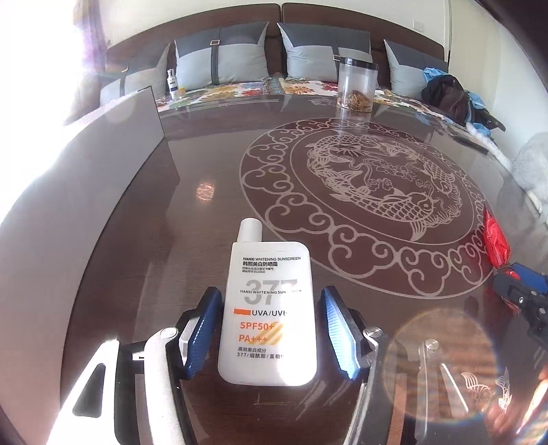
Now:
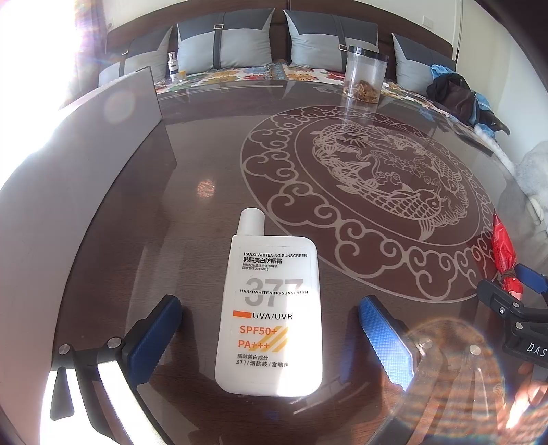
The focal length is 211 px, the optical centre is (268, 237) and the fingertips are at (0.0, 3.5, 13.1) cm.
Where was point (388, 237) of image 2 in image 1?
[380, 239]
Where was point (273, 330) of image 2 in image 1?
[271, 325]
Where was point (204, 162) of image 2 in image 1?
[206, 177]
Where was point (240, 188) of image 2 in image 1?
[240, 200]
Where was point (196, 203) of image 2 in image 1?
[199, 216]
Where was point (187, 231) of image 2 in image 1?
[192, 241]
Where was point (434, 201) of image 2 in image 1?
[426, 203]
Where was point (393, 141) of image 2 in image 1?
[386, 148]
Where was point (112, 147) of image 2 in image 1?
[118, 164]
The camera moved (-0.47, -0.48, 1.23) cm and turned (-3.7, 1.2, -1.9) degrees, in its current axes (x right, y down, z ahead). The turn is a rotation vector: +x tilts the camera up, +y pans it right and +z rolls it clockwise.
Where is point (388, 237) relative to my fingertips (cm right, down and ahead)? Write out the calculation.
In image 1: (380, 239)
Lens distortion: too large to triangulate
Depth ~ 14.1 cm
Right of the camera ~ 9.1 cm
Down from the camera ~ 0.0 cm
Offset = (right, down, depth) - fingertips = (9.1, 0.0, 14.1) - (0.0, 3.5, 13.1) = (9.1, -3.5, 1.0) cm
Is that point where the fingertips would close? no
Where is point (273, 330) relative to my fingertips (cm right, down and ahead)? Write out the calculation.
In image 1: (271, 325)
Lens distortion: small
Corrected for the turn = (271, 325) rotated by (3.7, -1.2, 1.9) degrees = (264, 309)
Shift in y = 309 - 330 = -21 px
Pixels from centre = 309 - 237 = 72 px
Depth = (focal length * move down - pixels from centre * move ahead) / shift = (211 * (-0.48) - 72 * 1.23) / (-21) = (-101.28 - 88.56) / (-21) = -189.84 / (-21) = 9.0 cm
Right of the camera ~ 0.2 cm
Down from the camera ~ 4.3 cm
Offset = (right, down, depth) - fingertips = (0.2, 4.3, 9.0) - (0.0, 3.5, 13.1) = (0.2, 0.8, -4.1) cm
Is that point where the fingertips would close? maybe
